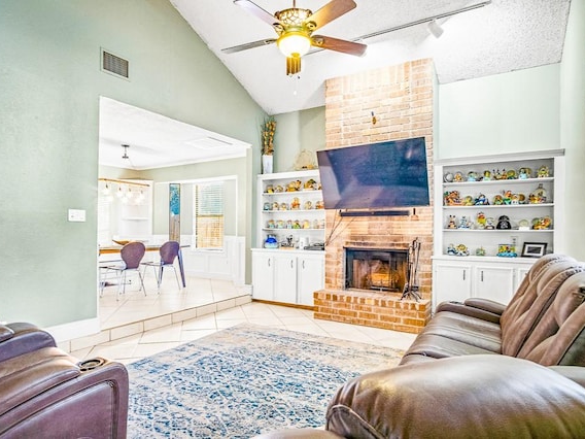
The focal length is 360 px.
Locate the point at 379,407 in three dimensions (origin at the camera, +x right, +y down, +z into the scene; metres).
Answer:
(0.14, 0.31, 0.60)

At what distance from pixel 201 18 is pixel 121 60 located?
1.33 m

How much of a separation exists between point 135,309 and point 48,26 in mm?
3297

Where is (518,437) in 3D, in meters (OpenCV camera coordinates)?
(0.34, 0.32, 0.55)

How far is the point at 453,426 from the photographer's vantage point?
547mm

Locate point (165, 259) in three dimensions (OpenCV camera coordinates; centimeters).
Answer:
(-215, 67, 612)

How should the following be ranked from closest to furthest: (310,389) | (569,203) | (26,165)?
(310,389), (26,165), (569,203)

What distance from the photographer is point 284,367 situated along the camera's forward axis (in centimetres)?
312

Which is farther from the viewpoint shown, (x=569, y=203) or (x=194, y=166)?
(x=194, y=166)

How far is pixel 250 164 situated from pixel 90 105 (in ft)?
8.88

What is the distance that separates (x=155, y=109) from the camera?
4312 mm

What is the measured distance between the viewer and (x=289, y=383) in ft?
9.15

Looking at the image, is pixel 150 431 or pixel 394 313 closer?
pixel 150 431

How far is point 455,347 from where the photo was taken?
2.04 meters

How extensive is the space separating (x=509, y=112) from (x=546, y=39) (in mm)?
846

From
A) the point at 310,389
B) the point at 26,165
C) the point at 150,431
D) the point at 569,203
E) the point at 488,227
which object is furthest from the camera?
the point at 488,227

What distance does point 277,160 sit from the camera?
626 centimetres

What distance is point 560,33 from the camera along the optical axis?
4060 millimetres

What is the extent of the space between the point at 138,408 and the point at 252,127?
4.54 m

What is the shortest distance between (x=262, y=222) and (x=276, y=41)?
11.4ft

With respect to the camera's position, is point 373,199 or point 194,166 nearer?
point 373,199

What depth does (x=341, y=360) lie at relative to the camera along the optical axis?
3.33 metres

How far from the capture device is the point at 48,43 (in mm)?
3342
